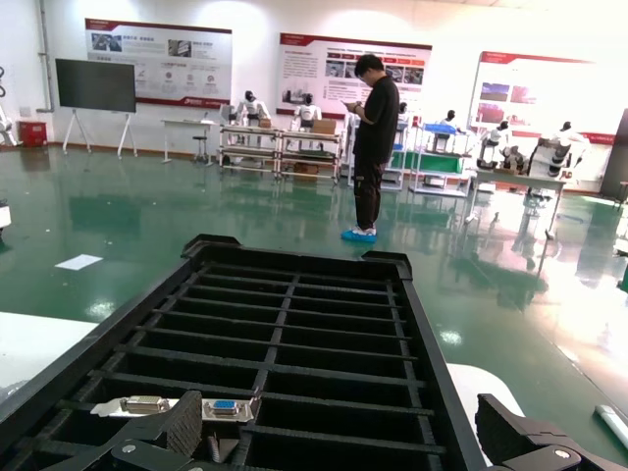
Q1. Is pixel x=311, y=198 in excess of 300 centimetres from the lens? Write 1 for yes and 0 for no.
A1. 1

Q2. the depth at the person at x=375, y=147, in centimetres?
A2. Around 303 centimetres.

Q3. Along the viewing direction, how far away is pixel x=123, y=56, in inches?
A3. Around 247 inches.

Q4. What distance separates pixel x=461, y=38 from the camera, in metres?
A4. Around 6.04 metres.

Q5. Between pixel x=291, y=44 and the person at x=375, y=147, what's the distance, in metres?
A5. Around 4.08 metres.

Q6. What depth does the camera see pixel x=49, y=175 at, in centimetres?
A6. Around 501 centimetres.

